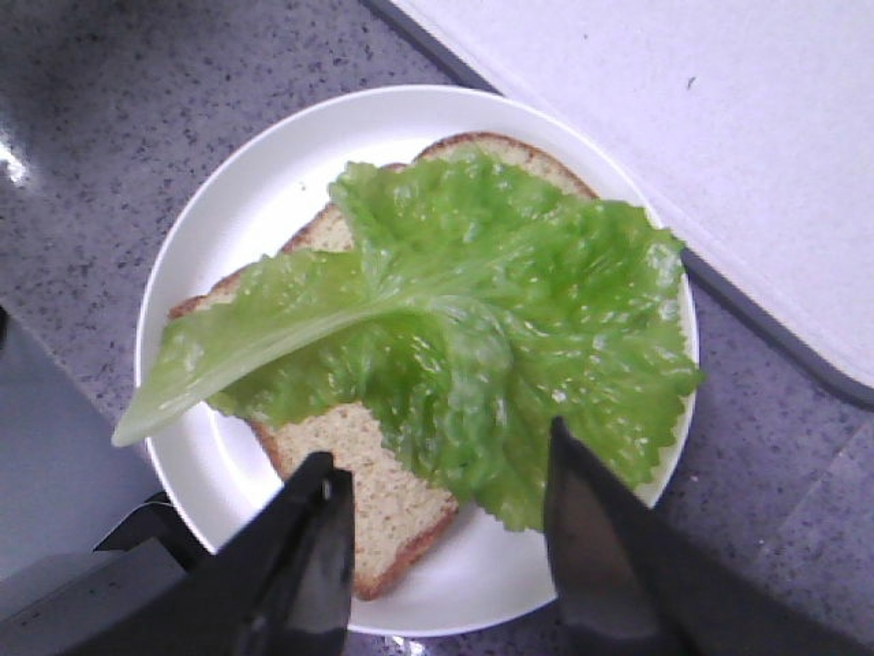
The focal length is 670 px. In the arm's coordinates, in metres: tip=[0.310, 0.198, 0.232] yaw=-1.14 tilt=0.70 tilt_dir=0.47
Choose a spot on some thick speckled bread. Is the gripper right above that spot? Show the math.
Thick speckled bread: pixel (402, 515)
Spot straight below the gripper: (461, 521)
Gap right in the picture ≈ -0.018 m
Gap up in the picture ≈ 0.002 m
Picture right, in the arm's axes = (cos(yaw), sin(yaw)) = (cos(-1.14), sin(-1.14)) = (0.418, -0.909)
Picture up, in the arm's axes = (-sin(yaw), cos(yaw)) = (0.909, 0.418)
Move = gap right · picture right + gap up · picture up = -0.018 · (0.418, -0.909) + 0.002 · (0.909, 0.418) = (-0.006, 0.017) m
Goal = tip + move = (0.310, 0.198) + (-0.006, 0.017) = (0.304, 0.215) m
Distance to move = √((-0.006)² + 0.017²) = 0.018 m
Lined up (within 0.02 m)? 0.018 < 0.02, so yes
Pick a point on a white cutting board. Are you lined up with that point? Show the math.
White cutting board: pixel (732, 105)
Spot straight below the gripper: (461, 521)
Gap right in the picture ≈ 0.108 m
Gap up in the picture ≈ 0.149 m
Picture right, in the arm's axes = (cos(yaw), sin(yaw)) = (cos(-1.14), sin(-1.14)) = (0.418, -0.909)
Picture up, in the arm's axes = (-sin(yaw), cos(yaw)) = (0.909, 0.418)
Move = gap right · picture right + gap up · picture up = 0.108 · (0.418, -0.909) + 0.149 · (0.909, 0.418) = (0.181, -0.036) m
Goal = tip + move = (0.310, 0.198) + (0.181, -0.036) = (0.491, 0.162) m
Distance to move = √(0.181² + (-0.036)²) = 0.185 m
Lined up (within 0.02 m)? 0.185 ≥ 0.02, so no
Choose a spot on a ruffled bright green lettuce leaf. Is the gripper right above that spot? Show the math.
Ruffled bright green lettuce leaf: pixel (499, 304)
Spot straight below the gripper: (461, 521)
Gap right in the picture ≈ 0.014 m
Gap up in the picture ≈ 0.062 m
Picture right, in the arm's axes = (cos(yaw), sin(yaw)) = (cos(-1.14), sin(-1.14)) = (0.418, -0.909)
Picture up, in the arm's axes = (-sin(yaw), cos(yaw)) = (0.909, 0.418)
Move = gap right · picture right + gap up · picture up = 0.014 · (0.418, -0.909) + 0.062 · (0.909, 0.418) = (0.062, 0.013) m
Goal = tip + move = (0.310, 0.198) + (0.062, 0.013) = (0.372, 0.211) m
Distance to move = √(0.062² + 0.013²) = 0.063 m
Lined up (within 0.02 m)? 0.063 ≥ 0.02, so no
